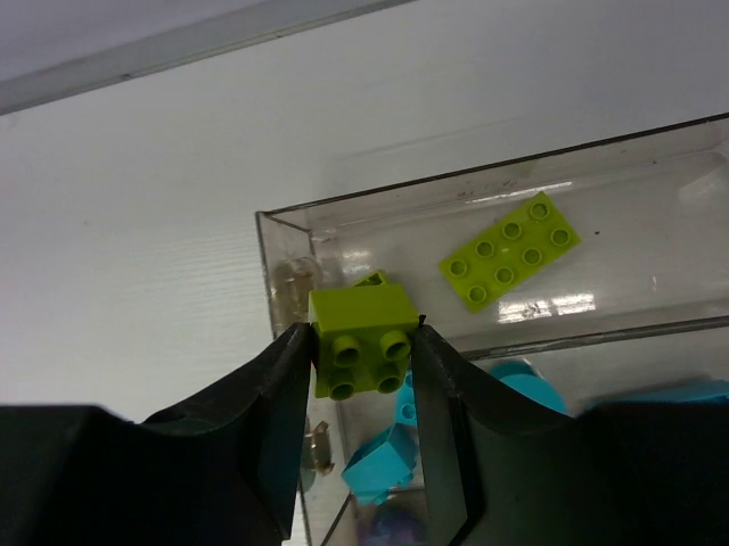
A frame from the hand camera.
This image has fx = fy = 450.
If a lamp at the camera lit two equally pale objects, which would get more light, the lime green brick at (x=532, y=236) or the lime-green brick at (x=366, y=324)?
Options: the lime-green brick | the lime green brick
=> the lime-green brick
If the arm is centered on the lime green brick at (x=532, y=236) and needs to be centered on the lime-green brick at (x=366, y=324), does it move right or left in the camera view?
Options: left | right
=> left
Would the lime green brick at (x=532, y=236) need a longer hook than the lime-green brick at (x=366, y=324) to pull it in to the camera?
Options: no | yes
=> yes
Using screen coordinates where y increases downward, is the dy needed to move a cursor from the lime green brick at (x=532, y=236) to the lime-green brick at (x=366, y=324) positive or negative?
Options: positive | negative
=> positive
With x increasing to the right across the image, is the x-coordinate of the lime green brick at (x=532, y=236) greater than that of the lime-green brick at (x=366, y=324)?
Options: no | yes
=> yes
